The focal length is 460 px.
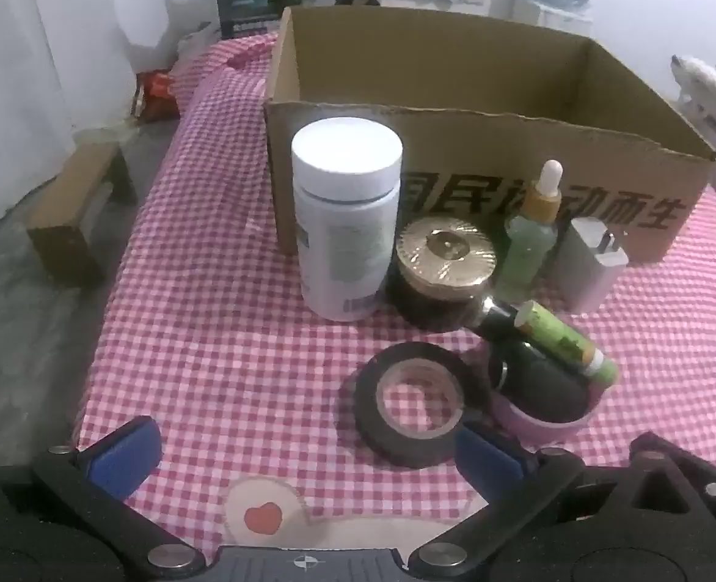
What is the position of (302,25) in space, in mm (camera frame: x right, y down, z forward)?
(-42, -230, 350)

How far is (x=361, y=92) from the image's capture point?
0.40m

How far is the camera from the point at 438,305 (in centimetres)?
23.9

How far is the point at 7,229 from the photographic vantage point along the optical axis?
0.94m

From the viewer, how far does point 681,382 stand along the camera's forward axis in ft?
0.77

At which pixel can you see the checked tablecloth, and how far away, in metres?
(215,341), 0.242 metres

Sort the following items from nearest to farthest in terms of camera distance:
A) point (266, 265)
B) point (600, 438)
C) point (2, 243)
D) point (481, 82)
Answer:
point (600, 438), point (266, 265), point (481, 82), point (2, 243)

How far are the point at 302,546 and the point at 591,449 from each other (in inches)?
5.99

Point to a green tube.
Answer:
(566, 344)

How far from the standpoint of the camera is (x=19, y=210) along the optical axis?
98.3cm

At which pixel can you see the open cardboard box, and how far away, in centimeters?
(484, 158), 23.0 centimeters

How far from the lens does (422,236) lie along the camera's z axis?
244 mm

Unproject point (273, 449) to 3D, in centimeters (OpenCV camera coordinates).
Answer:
(-3.8, 7.4, 20.4)

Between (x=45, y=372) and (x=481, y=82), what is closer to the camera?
(x=481, y=82)

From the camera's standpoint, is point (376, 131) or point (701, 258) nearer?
point (376, 131)

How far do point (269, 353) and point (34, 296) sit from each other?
2.800 ft

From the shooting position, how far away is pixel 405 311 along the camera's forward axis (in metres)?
0.25

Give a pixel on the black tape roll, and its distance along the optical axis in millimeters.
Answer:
(413, 402), 221 millimeters

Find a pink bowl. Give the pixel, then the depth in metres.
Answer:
(544,431), 0.197 metres

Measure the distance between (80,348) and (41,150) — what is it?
2.161 ft

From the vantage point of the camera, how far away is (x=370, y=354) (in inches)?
9.49

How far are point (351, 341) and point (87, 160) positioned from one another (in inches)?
34.37
